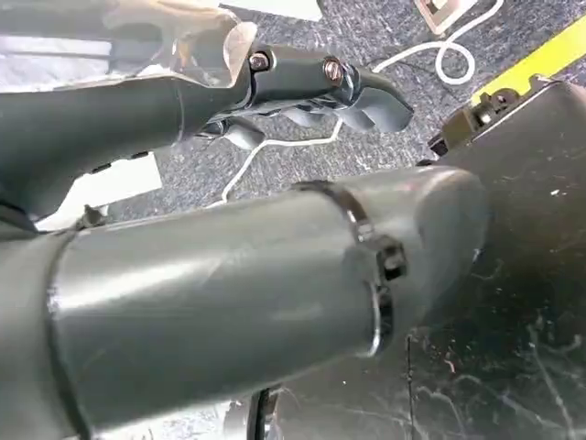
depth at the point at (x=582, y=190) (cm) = 6.1
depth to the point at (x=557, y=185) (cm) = 6.8
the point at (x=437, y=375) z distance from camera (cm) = 6.0
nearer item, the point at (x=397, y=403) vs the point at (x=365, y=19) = point at (x=397, y=403)
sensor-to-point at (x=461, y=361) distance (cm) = 5.8
